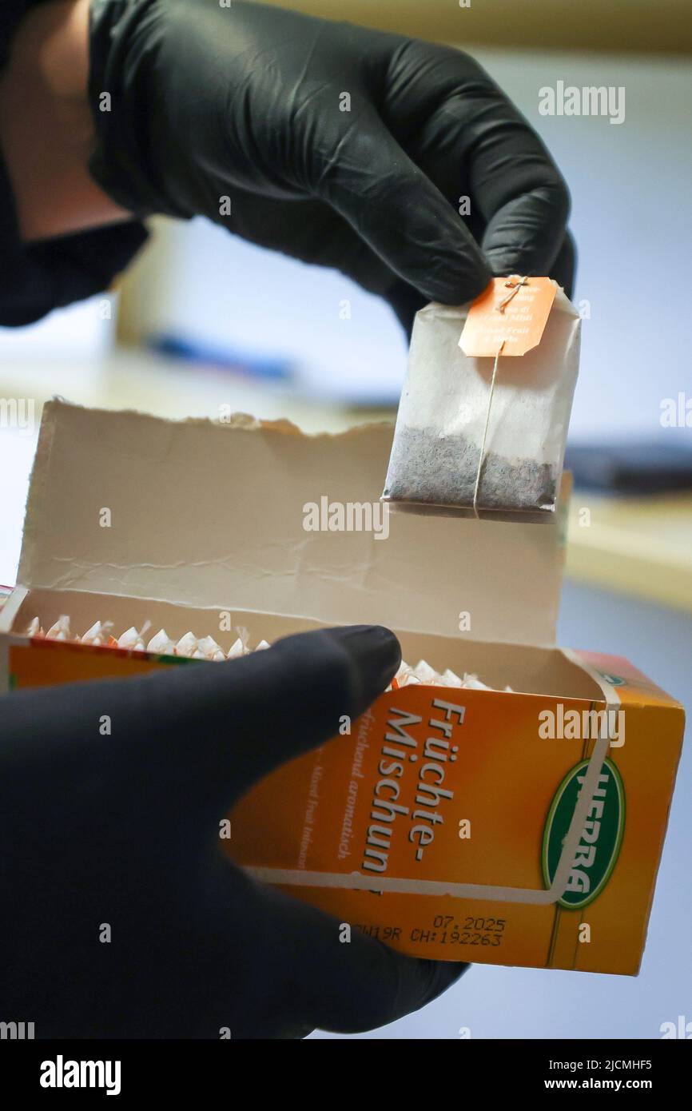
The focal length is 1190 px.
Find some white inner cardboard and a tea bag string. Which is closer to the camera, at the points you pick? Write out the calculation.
White inner cardboard: pixel (259, 530), depth ≈ 35.7 cm
Tea bag string: pixel (498, 353), depth ≈ 29.6 cm
Depths: 29.6 < 35.7
Answer: tea bag string
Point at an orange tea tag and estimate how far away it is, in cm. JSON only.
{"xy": [507, 316], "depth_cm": 29.8}
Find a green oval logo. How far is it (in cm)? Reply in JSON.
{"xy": [592, 834], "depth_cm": 28.0}
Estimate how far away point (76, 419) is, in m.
0.350
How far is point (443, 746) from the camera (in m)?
0.275
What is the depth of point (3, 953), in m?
0.261
